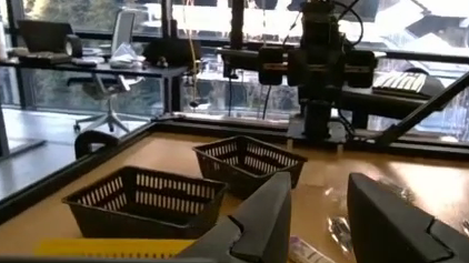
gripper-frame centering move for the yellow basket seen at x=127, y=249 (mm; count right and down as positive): (-153, +160)
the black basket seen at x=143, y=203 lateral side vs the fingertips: left
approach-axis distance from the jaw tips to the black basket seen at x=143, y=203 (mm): 321
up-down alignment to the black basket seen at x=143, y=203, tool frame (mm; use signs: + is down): +208
